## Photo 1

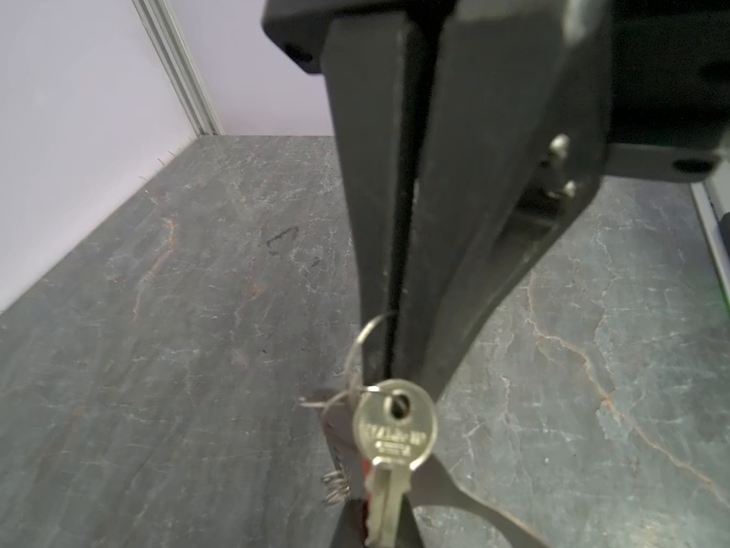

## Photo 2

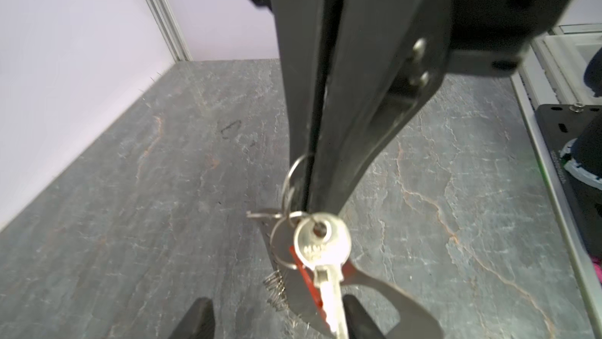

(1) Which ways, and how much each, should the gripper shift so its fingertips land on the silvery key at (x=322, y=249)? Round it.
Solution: Estimate: 2 centimeters right, 3 centimeters up and 0 centimeters forward.
